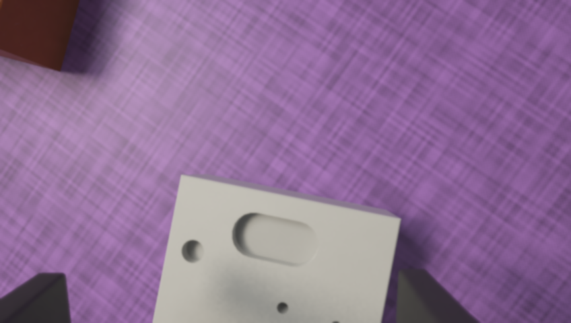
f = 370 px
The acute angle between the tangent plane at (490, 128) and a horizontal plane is 0°.
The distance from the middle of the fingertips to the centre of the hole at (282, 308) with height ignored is 21 mm.
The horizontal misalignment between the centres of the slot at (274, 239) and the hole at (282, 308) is 28 mm.
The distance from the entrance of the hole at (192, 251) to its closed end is 6 mm.
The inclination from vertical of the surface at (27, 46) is 0°.
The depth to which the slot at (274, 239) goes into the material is 6 mm.
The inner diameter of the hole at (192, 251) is 10 mm.
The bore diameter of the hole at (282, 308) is 5 mm.
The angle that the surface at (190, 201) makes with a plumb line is 90°.
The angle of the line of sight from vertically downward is 6°.
